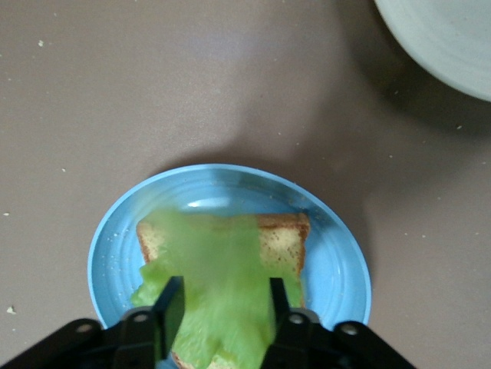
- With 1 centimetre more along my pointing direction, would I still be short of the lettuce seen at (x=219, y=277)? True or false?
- true
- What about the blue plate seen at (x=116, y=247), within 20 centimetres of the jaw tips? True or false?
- true
